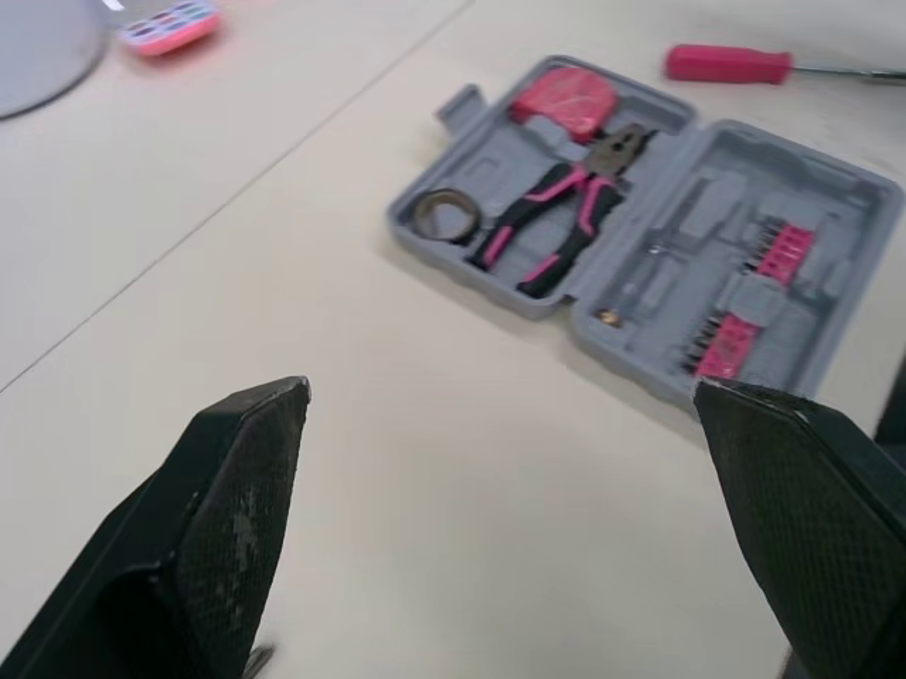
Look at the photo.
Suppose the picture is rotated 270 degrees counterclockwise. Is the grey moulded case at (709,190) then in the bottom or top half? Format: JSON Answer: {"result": "bottom"}
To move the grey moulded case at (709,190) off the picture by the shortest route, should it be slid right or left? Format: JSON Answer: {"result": "right"}
